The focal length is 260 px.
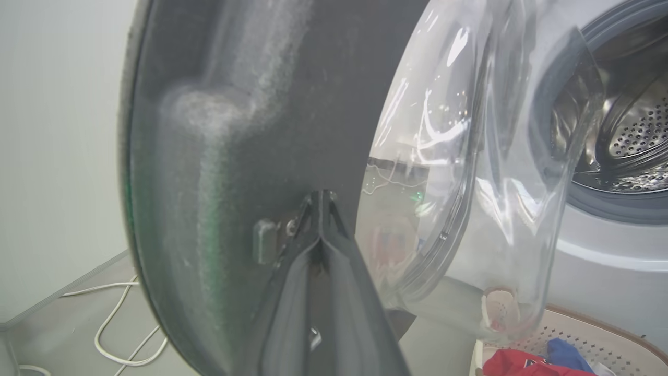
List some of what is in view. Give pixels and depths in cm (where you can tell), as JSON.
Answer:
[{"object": "pale wall", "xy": [52, 157], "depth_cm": 56.8}, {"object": "white cable", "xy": [102, 328]}]

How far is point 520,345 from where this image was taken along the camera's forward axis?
1.614 feet

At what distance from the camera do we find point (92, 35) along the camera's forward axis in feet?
1.832

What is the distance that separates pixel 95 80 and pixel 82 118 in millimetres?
97

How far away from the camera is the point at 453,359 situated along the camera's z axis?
1.706 feet

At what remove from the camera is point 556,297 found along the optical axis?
499mm

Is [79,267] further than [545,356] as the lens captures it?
Yes

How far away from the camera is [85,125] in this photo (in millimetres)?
605

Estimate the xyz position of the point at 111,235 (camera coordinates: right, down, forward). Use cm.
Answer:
(-65.9, 16.2, 74.7)

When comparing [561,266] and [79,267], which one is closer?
[561,266]

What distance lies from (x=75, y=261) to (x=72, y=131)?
0.364m

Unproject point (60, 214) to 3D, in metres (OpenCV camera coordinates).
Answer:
(-0.683, 0.083, 0.616)

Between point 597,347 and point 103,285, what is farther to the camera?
point 103,285

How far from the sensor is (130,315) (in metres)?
0.644

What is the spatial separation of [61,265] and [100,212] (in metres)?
0.163

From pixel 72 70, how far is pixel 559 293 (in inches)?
45.25

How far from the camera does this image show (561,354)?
1.443 ft

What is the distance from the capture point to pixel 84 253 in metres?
0.692
